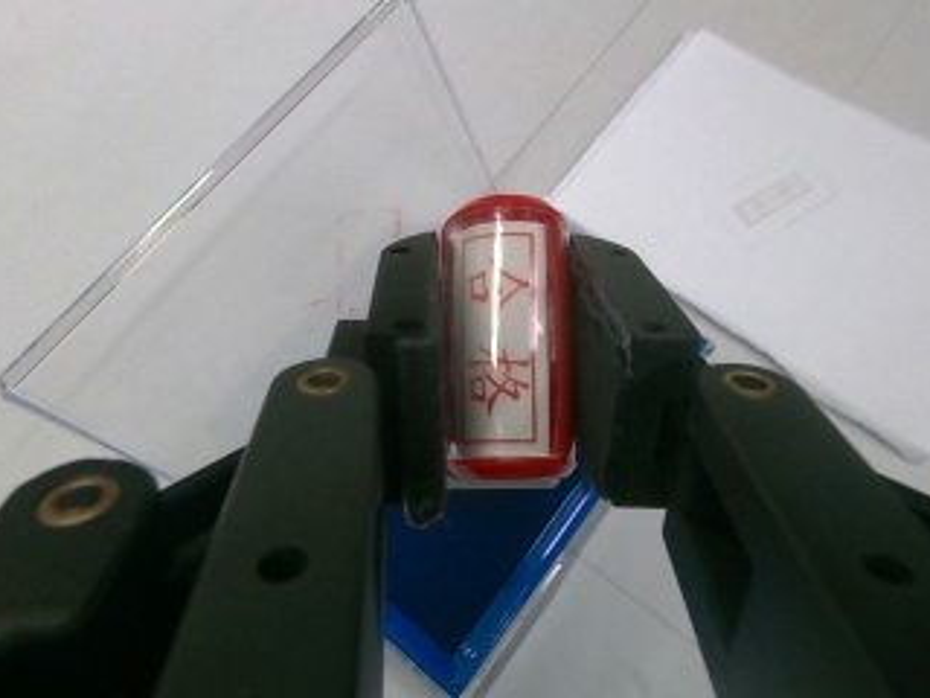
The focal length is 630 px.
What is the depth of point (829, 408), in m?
0.209
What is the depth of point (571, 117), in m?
0.255
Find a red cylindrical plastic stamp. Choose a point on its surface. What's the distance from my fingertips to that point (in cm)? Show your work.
Where the fingertips would meet: at (487, 321), depth ≈ 10.8 cm
Red cylindrical plastic stamp: at (504, 234), depth ≈ 10.7 cm
Ahead = object depth − fingertip depth = 10.7 − 10.8 = -0.1 cm
Right of the fingertips ≈ 0.3 cm
Down from the fingertips ≈ -1.5 cm
Total distance = √(ahead² + right² + down²) = √((-0.1)² + 0.3² + (-1.5)²) = 1.5 cm
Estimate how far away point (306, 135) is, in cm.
26.3
